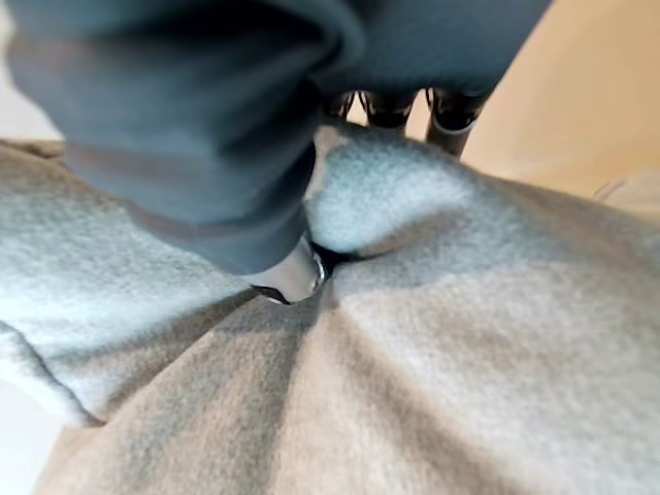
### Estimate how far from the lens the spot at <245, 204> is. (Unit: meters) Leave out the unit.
0.063

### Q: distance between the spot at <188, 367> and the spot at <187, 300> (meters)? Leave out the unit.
0.018

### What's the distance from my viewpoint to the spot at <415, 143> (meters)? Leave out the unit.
0.082

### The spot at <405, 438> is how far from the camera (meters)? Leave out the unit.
0.074

